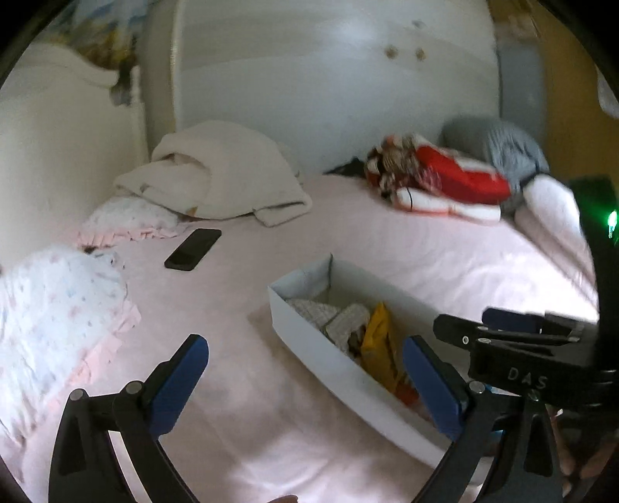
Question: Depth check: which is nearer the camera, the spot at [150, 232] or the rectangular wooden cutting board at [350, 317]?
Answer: No rectangular wooden cutting board in this image

Question: Find a long white box. Give the pixel, then the depth in m.
Answer: [329, 372], 0.206 meters

Question: Of the two, the black phone and the spot at [405, 440], which one is farther back?
Answer: The black phone

Question: Give me the range from the camera to the yellow packet. Answer in m.
Answer: 0.199 meters

Question: i need the depth for the red patterned quilt
Answer in m.
Answer: 0.578 meters

